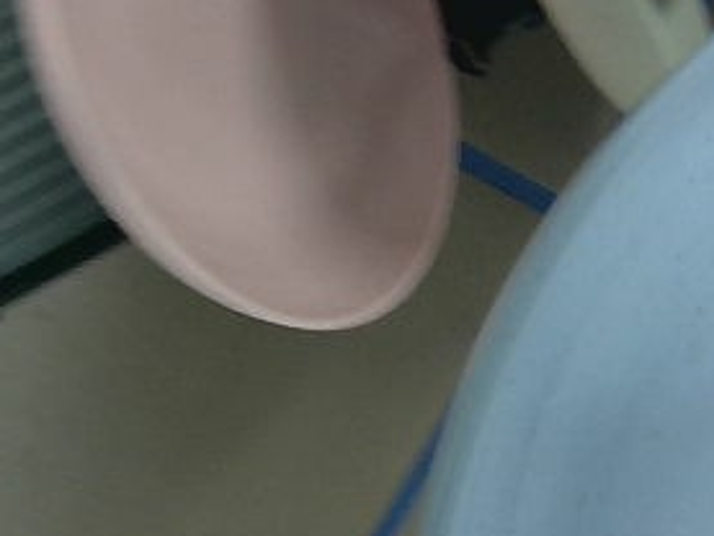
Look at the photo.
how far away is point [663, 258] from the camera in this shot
about 189 mm
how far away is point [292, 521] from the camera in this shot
about 501 mm
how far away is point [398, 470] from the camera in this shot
about 508 mm
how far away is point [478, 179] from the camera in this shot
about 487 mm
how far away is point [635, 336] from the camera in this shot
about 192 mm
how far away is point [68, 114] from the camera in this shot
about 293 mm
